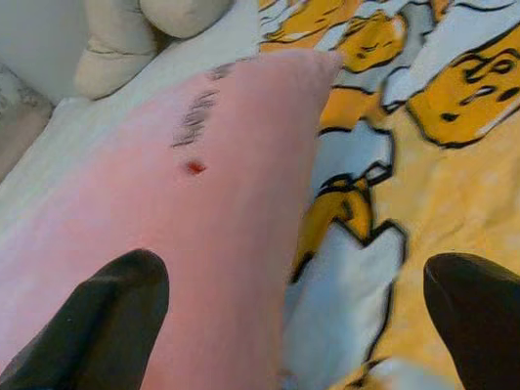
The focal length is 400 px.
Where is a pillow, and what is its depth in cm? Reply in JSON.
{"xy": [198, 181], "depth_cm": 20.1}
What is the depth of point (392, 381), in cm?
16.8
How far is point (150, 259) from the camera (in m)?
0.098
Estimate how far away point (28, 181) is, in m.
0.844
